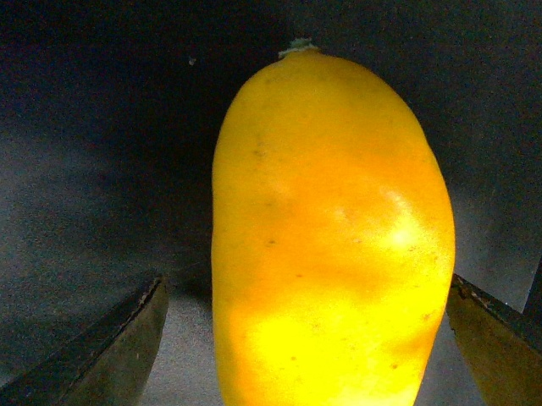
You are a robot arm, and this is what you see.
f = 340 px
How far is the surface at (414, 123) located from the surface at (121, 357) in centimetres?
8 cm.
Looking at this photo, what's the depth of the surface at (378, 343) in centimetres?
7 cm.
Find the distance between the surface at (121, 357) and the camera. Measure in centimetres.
7 cm.
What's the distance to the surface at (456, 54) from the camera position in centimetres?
12 cm.
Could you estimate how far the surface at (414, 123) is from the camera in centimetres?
8 cm.
